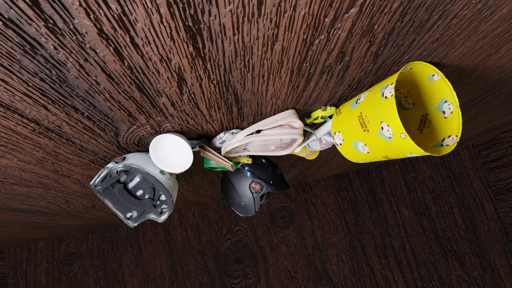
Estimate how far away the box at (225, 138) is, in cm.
111.3
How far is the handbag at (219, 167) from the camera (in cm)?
123.7
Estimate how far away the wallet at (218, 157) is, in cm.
109.2
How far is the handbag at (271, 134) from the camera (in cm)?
106.2
